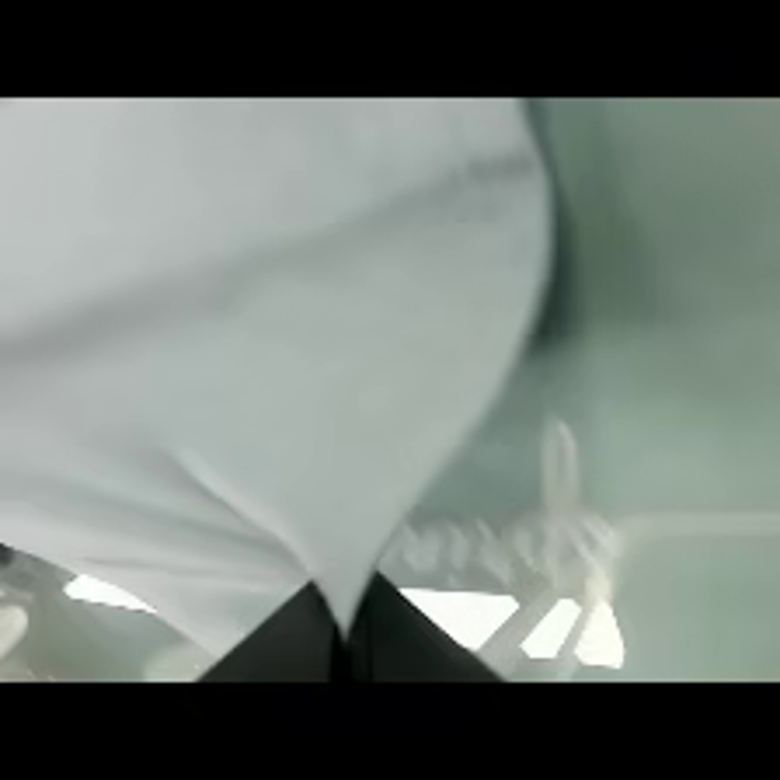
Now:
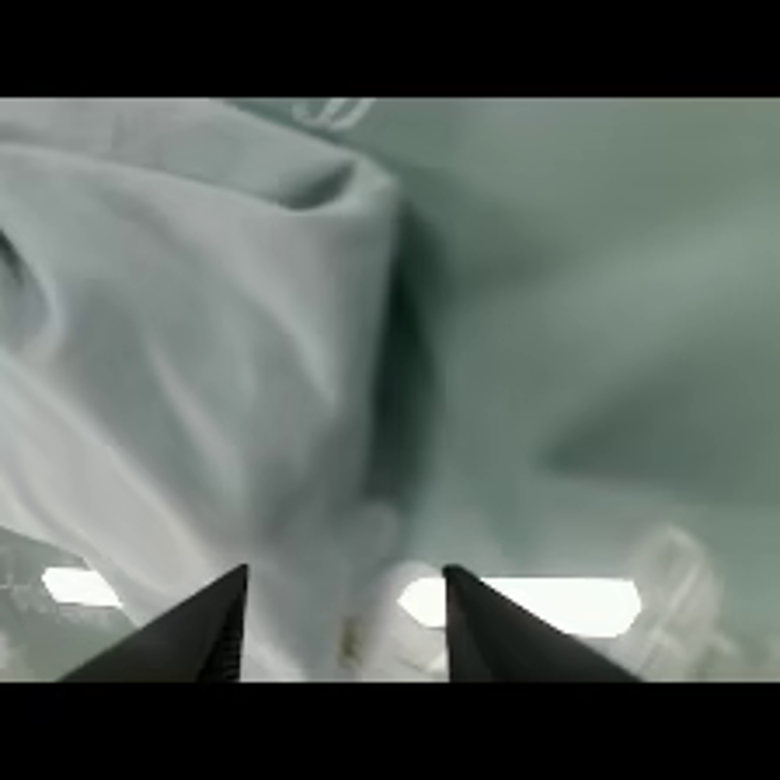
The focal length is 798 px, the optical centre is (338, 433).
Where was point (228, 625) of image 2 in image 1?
on the gripper
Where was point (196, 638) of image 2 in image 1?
on the gripper
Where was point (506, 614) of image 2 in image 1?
on the gripper
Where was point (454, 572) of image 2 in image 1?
on the gripper
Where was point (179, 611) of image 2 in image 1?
on the gripper
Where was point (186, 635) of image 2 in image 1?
on the gripper
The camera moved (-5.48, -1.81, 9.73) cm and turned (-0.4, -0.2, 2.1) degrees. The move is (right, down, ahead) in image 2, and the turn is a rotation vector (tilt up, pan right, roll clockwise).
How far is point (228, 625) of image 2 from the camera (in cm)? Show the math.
Match in image 1: it moves with the camera, so can't triangulate
Depth ≈ 16.8 cm
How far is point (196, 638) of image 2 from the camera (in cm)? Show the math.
Match in image 1: it moves with the camera, so can't triangulate
Depth ≈ 14.8 cm
